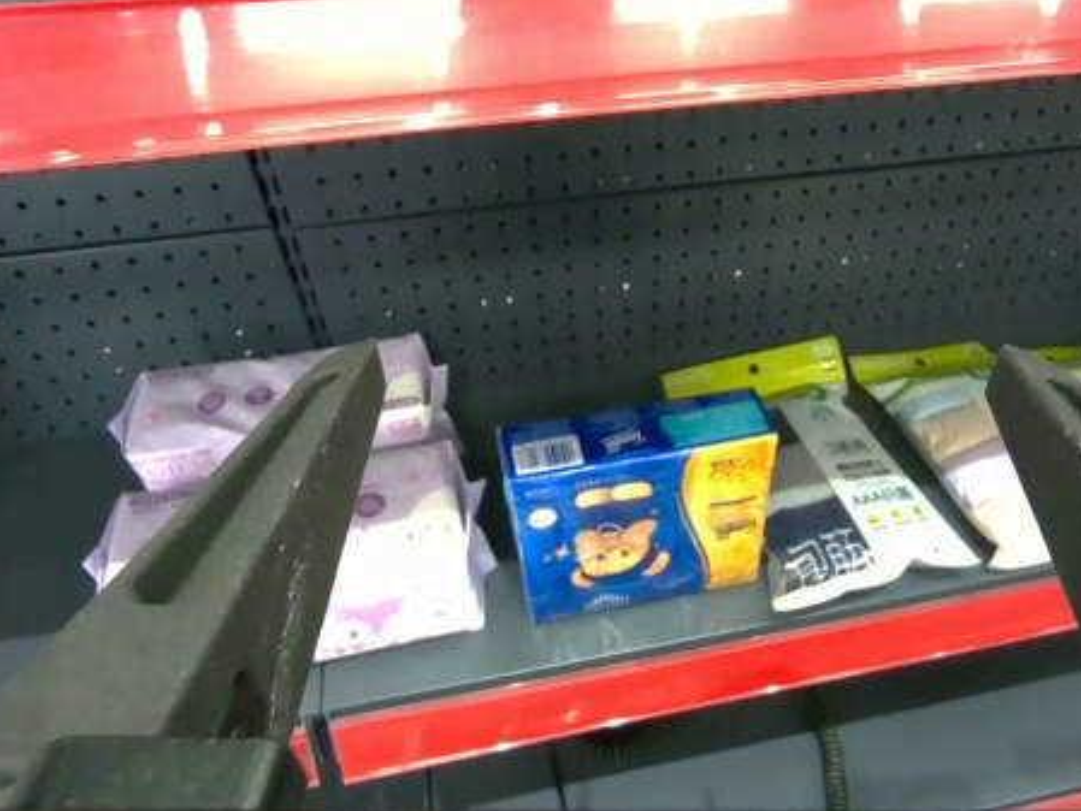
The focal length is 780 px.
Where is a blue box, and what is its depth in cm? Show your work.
Location: (634, 508)
Edges: (514, 525), (772, 479)
Span in the image = √((772 - 514)² + (525 - 479)²) = 262 px
True span ≈ 16.1 cm
Distance from the camera = focal length · true span / span in the image = 780 · 16.1 / 262 = 47.9 cm
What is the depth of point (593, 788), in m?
0.83
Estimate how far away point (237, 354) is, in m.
0.62
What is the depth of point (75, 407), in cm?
63.0
